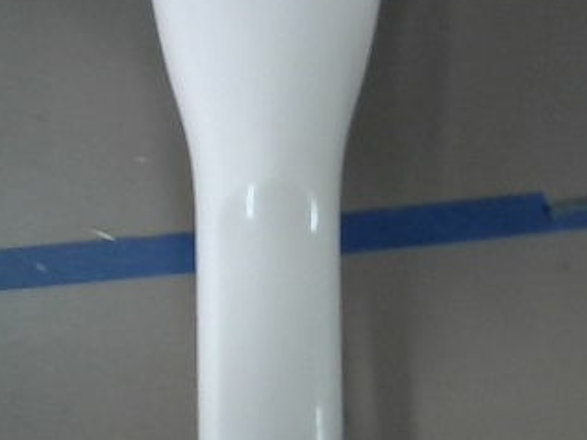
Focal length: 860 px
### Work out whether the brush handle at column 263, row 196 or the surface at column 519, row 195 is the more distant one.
The surface at column 519, row 195

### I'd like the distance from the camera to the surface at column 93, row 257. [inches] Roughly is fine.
About 8in

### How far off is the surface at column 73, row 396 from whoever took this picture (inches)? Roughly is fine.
About 8in

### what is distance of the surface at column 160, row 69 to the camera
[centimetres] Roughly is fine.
About 18cm

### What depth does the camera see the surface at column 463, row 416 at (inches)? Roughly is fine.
About 9in

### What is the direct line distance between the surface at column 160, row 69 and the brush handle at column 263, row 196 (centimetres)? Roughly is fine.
About 6cm

